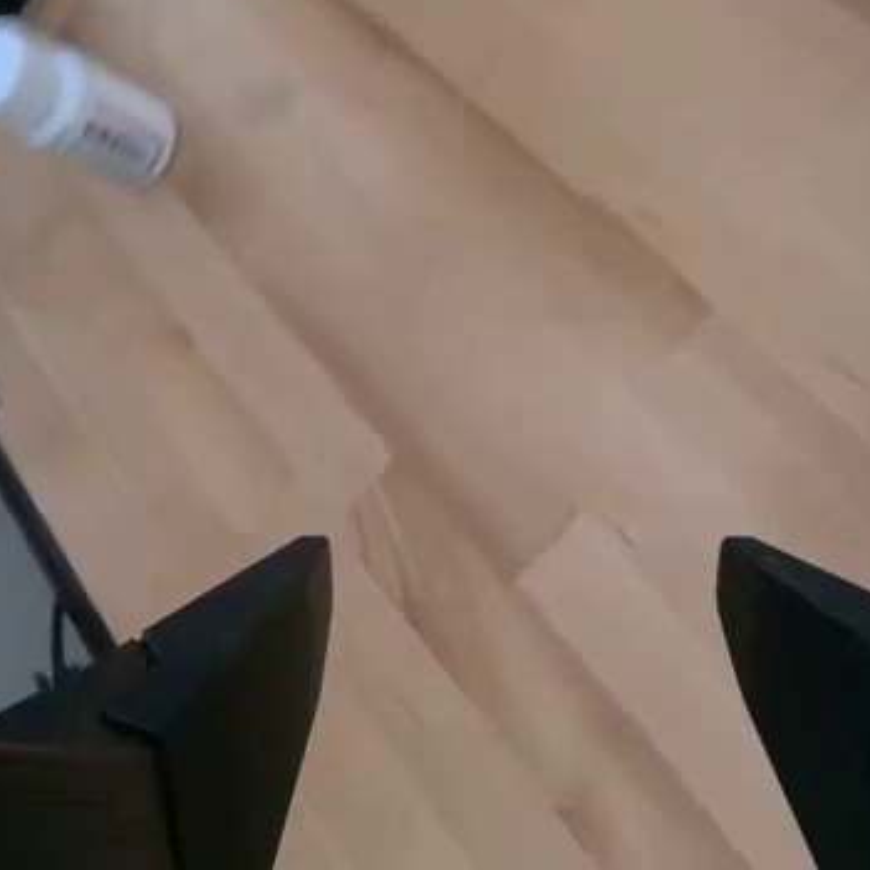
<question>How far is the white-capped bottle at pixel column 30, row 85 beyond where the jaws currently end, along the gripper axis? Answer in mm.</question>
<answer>About 308 millimetres.</answer>
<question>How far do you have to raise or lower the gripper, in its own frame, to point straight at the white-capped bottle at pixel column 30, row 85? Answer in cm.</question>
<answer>Up by 7.4 centimetres.</answer>
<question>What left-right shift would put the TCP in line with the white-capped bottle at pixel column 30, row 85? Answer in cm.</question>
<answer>Left by 20.8 centimetres.</answer>
